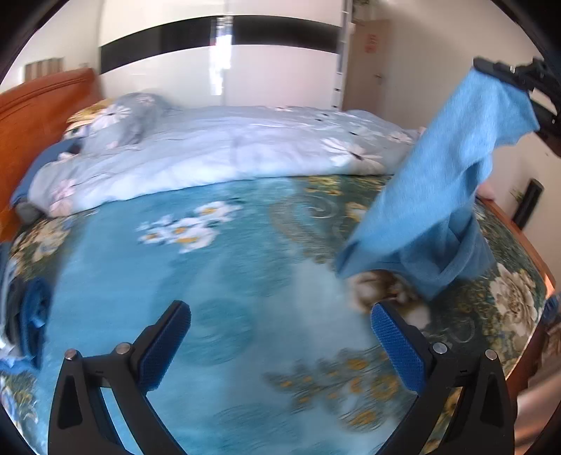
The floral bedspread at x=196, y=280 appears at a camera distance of 31.9 centimetres.
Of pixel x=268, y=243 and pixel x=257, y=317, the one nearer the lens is pixel x=257, y=317.
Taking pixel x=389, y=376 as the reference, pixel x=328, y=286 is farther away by 10.5 centimetres.
